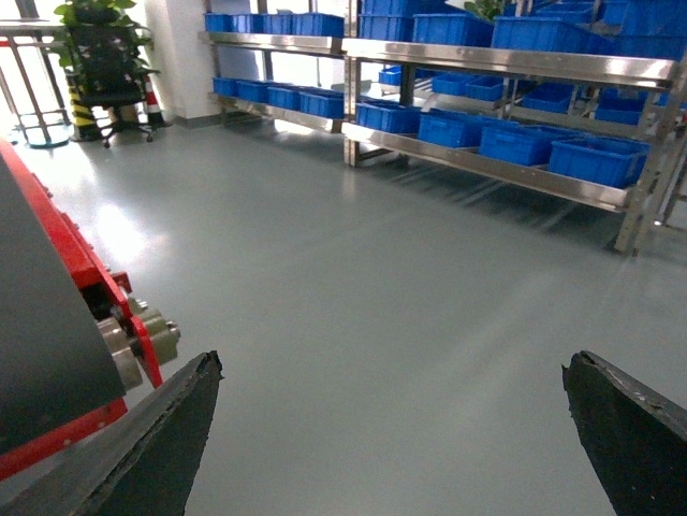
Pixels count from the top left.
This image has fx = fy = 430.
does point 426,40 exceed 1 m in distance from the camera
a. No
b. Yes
b. Yes

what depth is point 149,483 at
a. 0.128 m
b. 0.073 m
b. 0.073 m

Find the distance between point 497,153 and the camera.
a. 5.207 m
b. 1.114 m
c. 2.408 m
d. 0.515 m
c. 2.408 m

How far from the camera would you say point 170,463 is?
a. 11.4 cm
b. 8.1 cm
b. 8.1 cm

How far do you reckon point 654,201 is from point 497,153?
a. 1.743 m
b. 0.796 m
b. 0.796 m

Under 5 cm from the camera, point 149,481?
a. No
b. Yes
a. No

